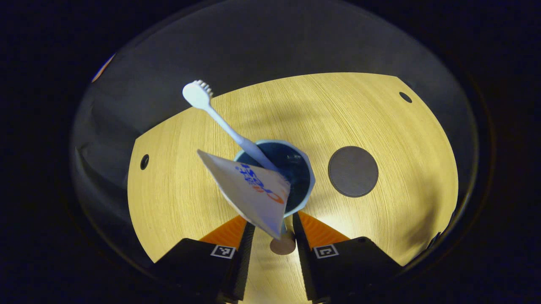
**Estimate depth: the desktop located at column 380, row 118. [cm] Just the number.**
24.2

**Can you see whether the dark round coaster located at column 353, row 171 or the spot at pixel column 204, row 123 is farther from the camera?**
spot at pixel column 204, row 123

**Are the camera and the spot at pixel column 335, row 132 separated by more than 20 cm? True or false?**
true

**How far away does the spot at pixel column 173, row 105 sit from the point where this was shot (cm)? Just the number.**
30.5

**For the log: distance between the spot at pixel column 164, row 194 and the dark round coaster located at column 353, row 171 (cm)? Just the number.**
46.6

